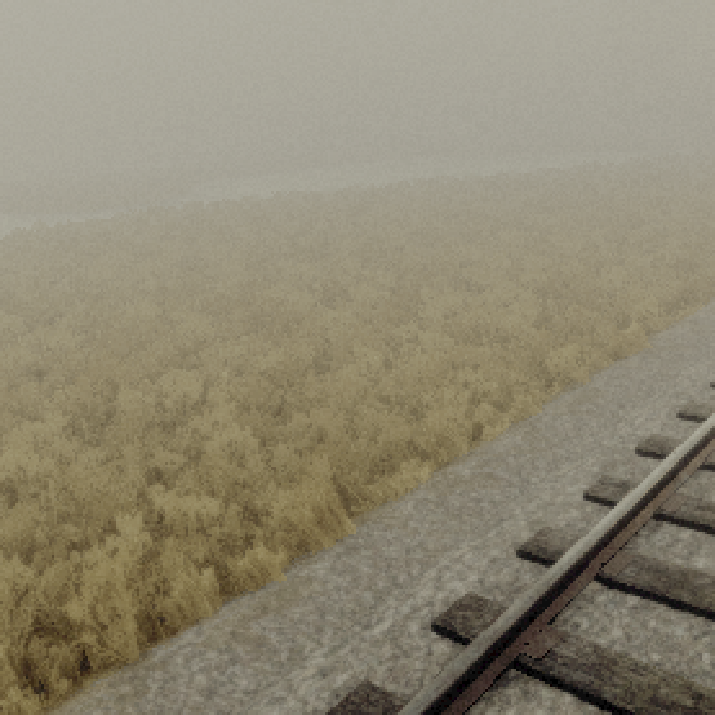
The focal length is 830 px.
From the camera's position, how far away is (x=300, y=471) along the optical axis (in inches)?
325

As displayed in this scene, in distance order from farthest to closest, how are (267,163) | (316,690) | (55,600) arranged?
(267,163), (55,600), (316,690)

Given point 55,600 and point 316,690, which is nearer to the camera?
point 316,690

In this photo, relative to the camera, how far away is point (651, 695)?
4936 millimetres

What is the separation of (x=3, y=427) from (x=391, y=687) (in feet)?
23.0

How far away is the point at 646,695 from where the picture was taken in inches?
194

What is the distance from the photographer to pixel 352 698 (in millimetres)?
4928

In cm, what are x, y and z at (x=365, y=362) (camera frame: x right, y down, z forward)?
(7, -1, 1185)

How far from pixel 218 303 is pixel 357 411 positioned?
5937mm

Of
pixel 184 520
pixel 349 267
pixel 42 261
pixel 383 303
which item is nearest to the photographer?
pixel 184 520

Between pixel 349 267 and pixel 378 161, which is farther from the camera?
pixel 378 161

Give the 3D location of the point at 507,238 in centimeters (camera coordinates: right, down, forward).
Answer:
(385, -321, 2183)

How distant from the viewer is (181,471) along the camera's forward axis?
9679mm

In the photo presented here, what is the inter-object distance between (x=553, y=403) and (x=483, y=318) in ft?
13.5

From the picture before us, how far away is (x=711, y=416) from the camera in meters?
8.14

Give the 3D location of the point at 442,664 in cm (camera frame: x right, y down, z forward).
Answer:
(45, 169, 528)

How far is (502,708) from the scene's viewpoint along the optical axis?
4.94 meters

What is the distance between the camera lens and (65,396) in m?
10.7

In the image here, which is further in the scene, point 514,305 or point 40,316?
point 40,316

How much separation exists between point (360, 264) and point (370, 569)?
13105 millimetres
